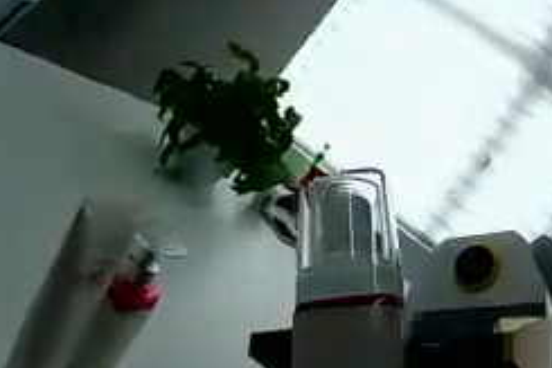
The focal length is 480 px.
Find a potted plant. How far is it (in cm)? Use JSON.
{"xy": [230, 120], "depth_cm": 104.5}
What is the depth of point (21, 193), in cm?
52.4
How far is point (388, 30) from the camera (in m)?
2.656
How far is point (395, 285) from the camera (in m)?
0.116
